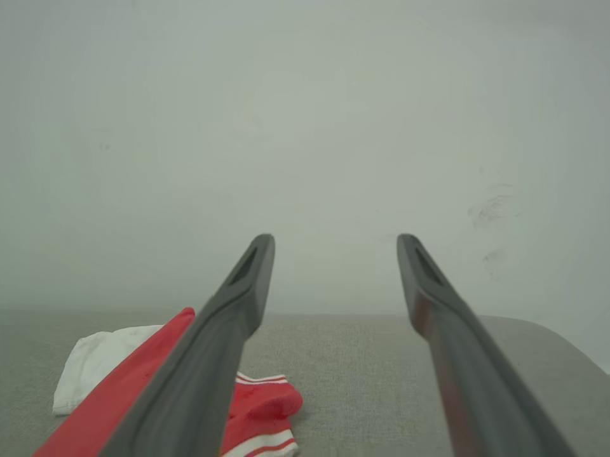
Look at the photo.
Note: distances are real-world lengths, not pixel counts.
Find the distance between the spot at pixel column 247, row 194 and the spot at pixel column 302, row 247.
6 inches
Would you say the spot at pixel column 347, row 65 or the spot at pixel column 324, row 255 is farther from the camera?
The spot at pixel column 324, row 255
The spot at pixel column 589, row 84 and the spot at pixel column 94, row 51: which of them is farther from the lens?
The spot at pixel column 94, row 51
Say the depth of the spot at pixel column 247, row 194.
24 inches
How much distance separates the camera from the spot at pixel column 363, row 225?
24 inches
